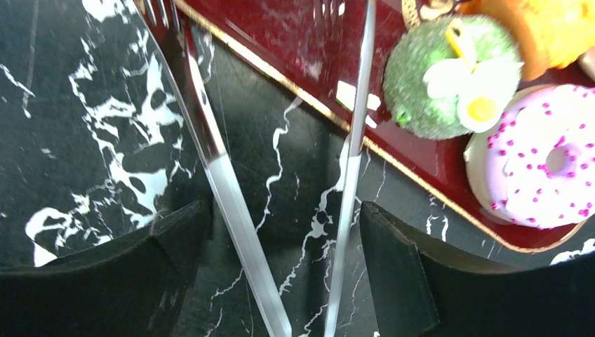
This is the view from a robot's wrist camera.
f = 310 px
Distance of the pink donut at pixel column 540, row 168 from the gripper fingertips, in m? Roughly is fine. 0.12 m
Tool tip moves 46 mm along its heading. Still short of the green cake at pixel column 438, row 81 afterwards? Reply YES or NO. NO
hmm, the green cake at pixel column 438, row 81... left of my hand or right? Right
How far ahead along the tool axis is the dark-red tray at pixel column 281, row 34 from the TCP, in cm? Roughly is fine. 5 cm
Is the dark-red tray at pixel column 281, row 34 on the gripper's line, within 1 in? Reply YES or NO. NO
